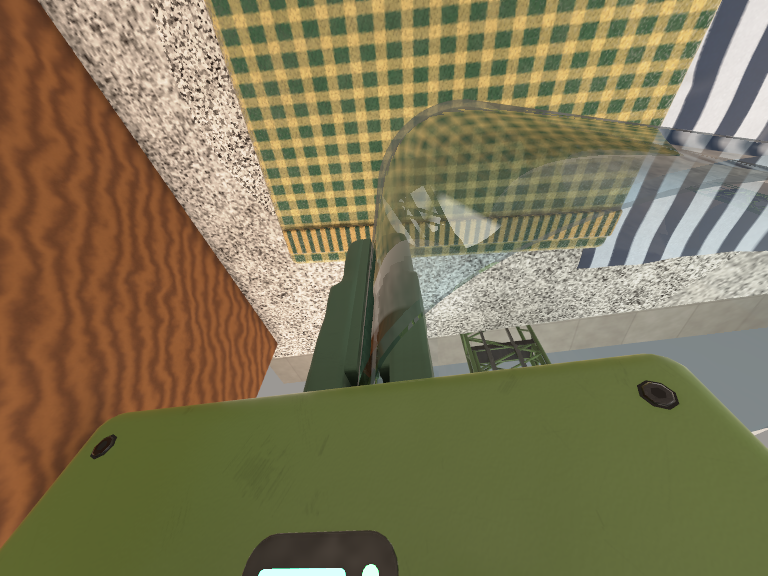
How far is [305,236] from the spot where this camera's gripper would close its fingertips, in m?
0.484

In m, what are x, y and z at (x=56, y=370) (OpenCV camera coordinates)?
(-0.480, 0.121, 0.402)

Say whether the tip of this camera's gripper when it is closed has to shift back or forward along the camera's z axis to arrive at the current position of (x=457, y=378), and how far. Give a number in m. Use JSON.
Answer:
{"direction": "back", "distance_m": 0.096}

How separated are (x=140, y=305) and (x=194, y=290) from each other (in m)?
0.135

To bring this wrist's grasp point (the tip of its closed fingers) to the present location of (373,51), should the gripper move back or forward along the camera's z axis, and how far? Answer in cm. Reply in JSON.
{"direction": "forward", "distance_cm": 26.5}

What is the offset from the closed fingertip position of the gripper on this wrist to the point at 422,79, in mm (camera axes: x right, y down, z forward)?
(61, -300, 284)

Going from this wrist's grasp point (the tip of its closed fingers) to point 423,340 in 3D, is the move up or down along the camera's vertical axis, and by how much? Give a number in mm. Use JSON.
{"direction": "down", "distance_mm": 40}

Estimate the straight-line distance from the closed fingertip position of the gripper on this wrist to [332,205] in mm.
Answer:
450

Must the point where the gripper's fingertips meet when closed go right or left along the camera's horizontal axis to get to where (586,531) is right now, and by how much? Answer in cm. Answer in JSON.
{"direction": "right", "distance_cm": 2.3}

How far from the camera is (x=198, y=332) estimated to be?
2.156 ft

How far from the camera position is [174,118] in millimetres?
552

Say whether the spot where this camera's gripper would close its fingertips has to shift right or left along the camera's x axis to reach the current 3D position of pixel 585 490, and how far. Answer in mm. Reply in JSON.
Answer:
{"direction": "right", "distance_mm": 25}

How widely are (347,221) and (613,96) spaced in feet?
1.624

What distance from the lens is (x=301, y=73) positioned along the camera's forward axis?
1.397 ft

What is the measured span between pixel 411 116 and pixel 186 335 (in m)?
0.656

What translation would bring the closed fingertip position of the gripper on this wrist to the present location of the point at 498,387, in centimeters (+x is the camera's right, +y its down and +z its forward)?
(1.9, 4.2, -10.0)

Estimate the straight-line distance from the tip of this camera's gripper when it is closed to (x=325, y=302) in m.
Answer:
0.742

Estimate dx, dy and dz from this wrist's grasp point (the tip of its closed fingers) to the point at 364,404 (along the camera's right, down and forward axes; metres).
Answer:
(-0.003, 0.046, -0.097)

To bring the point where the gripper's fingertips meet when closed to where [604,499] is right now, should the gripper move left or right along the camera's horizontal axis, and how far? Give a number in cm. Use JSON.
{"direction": "right", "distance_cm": 2.6}

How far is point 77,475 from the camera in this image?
0.049 m
